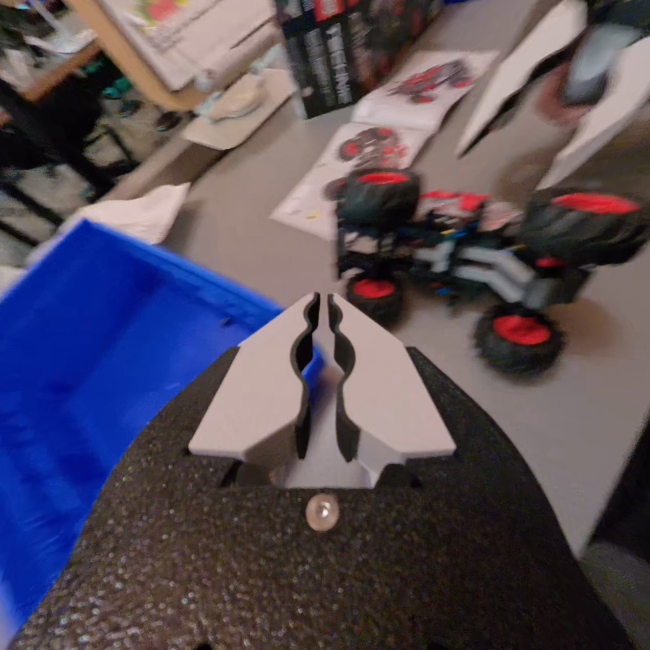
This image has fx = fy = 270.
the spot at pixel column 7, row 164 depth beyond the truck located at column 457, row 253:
36.5 inches
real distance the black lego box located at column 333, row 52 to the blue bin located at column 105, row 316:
18.1 inches
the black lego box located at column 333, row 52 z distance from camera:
14.7 inches
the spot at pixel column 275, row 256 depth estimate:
13.1 inches
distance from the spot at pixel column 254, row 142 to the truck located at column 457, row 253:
16.5 inches
